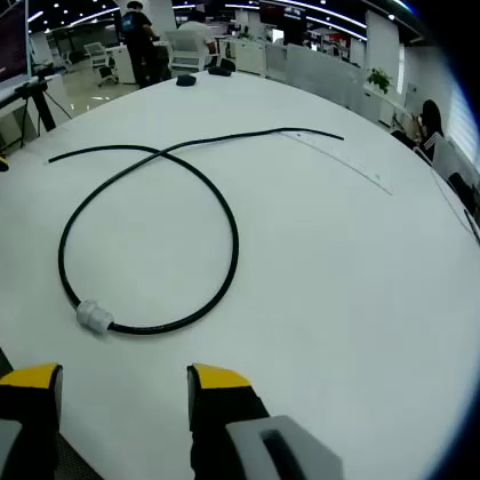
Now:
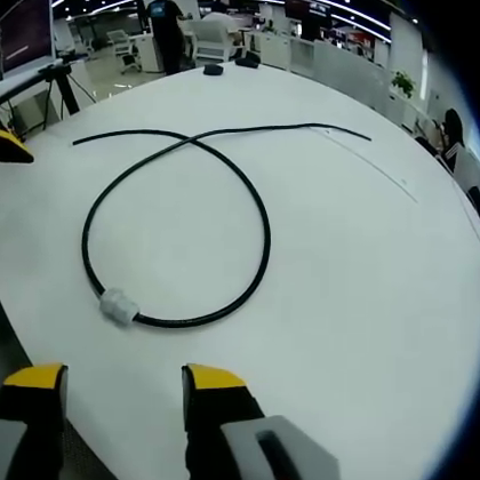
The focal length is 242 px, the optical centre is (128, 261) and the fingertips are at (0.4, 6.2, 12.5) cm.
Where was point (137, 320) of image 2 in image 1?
[111, 328]
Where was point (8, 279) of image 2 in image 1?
out of view
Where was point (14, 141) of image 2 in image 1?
out of view
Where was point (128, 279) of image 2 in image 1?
[102, 290]
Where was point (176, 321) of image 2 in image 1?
[148, 328]
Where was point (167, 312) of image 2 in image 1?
[139, 320]
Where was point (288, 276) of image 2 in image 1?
[259, 279]
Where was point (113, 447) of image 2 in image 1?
[101, 451]
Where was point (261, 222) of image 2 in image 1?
[229, 228]
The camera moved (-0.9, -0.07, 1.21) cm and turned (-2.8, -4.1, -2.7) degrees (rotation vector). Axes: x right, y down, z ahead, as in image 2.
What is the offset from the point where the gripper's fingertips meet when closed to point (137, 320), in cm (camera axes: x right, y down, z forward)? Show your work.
Match in image 1: (111, 328)
Lens distortion: small
Without the rotation = (111, 328) rotated by (2.8, 4.1, 2.7) degrees = (126, 315)
Disparity in x = 126 - 137 = -11 px
Pixels from centre = 126 - 128 = -2 px
Depth = (focal length * move right - pixels from centre * move ahead) / disparity = (242 * (-0.9) - (-2) * 1.21) / (-11) = (-217.8 - (-2.42)) / (-11) = -215.38 / (-11) = 19.6 cm
Right of the camera = (x - centre x) * depth / focal length = (137 - 128) * 19.6 / 242 = 0.7 cm
Down from the camera = (y - centre y) * depth / focal length = (320 - 261) * 19.6 / 242 = 4.8 cm
Offset = (right, down, depth) - fingertips = (0.7, 4.8, 19.6) - (0.4, 6.2, 12.5) = (0.3, -1.4, 7.1) cm
Between the fingers? no
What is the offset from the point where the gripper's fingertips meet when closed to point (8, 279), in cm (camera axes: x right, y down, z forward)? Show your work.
Match in image 1: out of view, so can't triangulate
Estimated depth: about 25.3 cm
Right of the camera: about -13.7 cm
Down from the camera: about 2.0 cm
Offset = (right, down, depth) - fingertips = (-13.7, 2.0, 25.3) - (0.4, 6.2, 12.5) = (-14.1, -4.2, 12.8) cm
Between the fingers? no
